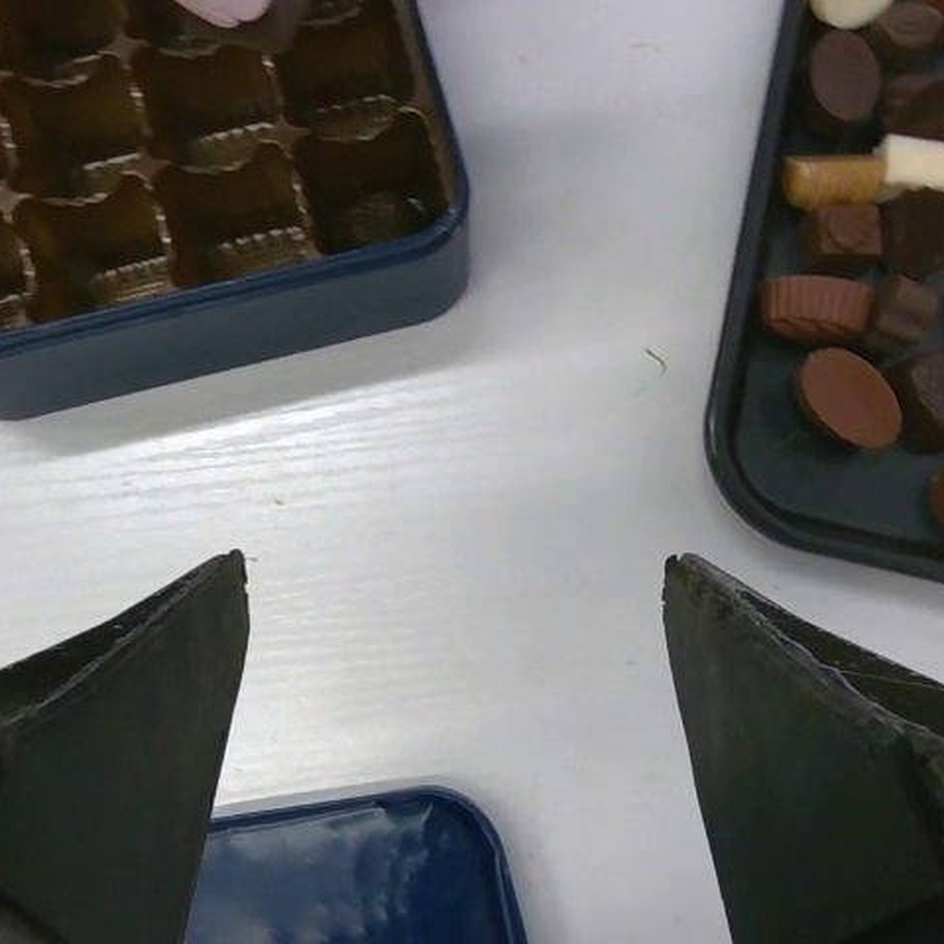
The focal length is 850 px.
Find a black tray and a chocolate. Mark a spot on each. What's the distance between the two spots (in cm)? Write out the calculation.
Black tray: pixel (832, 502), depth: about 28.2 cm
Chocolate: pixel (844, 398), depth: about 27.3 cm
Difference across the image: about 3.4 cm
Depth difference = 28.2 - 27.3 = 0.9 cm
Straight-line distance = sqrt(difference across the image^2 + depth difference^2) = sqrt(3.4^2 + 0.9^2) = 3.5 cm
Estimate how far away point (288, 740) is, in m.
0.271
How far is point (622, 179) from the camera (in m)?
0.306
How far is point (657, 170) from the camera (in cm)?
30.7
